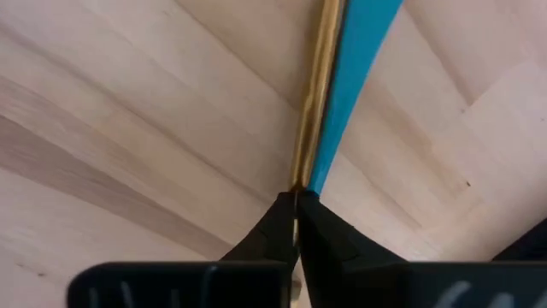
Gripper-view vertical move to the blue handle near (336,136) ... up
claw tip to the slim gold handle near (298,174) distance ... 1 cm
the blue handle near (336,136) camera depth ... 11 cm
